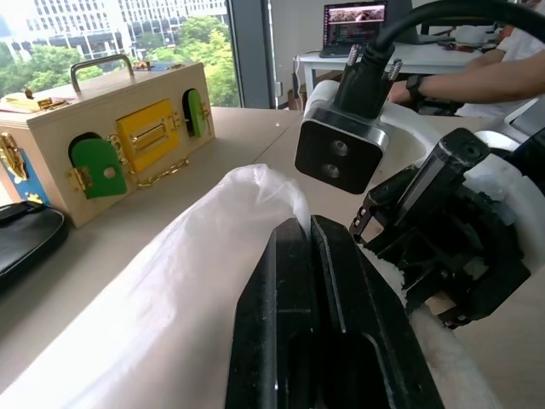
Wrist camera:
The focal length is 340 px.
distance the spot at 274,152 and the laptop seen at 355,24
roughly 76.2cm
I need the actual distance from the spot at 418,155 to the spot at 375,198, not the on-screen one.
roughly 3.1cm
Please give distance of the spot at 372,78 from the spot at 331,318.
roughly 9.4cm
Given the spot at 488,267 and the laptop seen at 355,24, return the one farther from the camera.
the laptop seen at 355,24
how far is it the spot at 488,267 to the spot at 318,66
roughly 104.8cm
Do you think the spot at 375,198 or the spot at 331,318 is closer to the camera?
the spot at 331,318
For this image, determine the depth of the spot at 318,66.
roughly 105.3cm
